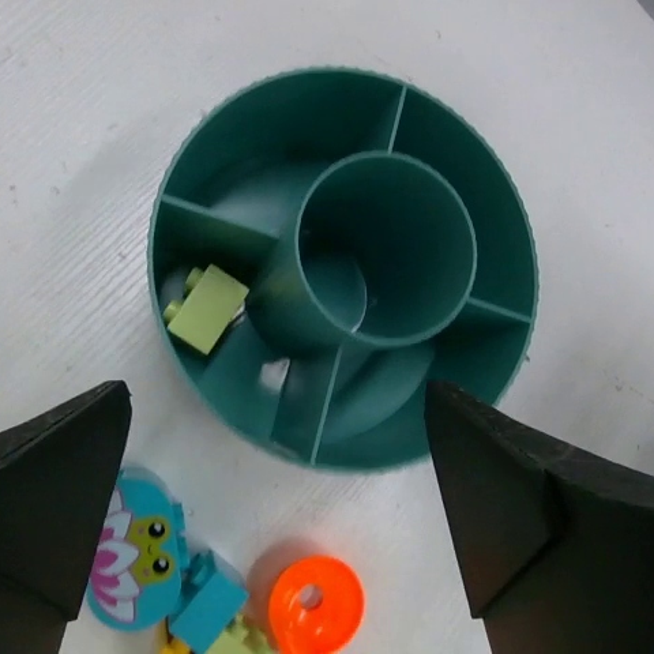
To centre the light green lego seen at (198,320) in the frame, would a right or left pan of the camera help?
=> Left
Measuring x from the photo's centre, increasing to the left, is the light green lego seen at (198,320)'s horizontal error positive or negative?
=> Positive
